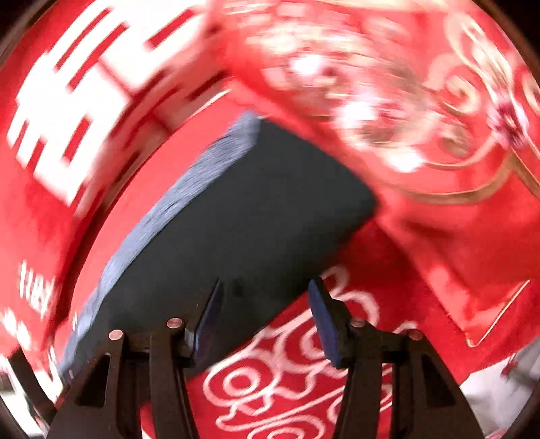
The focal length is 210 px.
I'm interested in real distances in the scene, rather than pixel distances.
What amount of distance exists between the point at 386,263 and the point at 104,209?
38.8 centimetres

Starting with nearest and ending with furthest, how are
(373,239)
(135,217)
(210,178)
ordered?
(373,239) < (210,178) < (135,217)

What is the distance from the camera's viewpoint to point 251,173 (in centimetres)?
16.6

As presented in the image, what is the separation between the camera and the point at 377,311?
0.127 m

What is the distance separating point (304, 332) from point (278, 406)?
7.4 cm

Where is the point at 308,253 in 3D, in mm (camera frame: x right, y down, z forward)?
(31, 16, 146)

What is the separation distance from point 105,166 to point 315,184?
256 millimetres

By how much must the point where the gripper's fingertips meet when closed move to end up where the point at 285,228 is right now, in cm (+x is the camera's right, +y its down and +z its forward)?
(1.4, -3.8, 2.2)

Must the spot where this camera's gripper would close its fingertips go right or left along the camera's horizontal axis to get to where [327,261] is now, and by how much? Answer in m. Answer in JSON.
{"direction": "right", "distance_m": 0.044}

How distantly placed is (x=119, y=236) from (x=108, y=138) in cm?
13.8

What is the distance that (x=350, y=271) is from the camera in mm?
141

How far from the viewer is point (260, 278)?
150mm

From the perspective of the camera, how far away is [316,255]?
0.145m

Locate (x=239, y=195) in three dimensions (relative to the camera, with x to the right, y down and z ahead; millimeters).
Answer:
(-20, -28, 165)

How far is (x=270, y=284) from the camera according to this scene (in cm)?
14.8

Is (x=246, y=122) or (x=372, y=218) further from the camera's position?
(x=246, y=122)

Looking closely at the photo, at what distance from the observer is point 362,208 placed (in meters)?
0.139

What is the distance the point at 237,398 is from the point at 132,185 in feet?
0.993

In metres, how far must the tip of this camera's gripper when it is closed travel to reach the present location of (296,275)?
0.027

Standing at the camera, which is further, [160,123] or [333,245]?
[160,123]

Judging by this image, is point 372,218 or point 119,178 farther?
point 119,178

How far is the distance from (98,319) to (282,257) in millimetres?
264

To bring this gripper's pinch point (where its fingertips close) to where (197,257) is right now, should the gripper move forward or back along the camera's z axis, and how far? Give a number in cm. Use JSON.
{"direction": "forward", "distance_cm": 3.7}

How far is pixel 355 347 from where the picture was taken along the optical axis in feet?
0.206

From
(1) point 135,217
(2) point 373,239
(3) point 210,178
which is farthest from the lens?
(1) point 135,217

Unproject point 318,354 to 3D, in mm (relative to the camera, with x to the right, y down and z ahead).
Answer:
(39, 91, 129)

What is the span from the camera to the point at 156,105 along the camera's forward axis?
0.655 feet
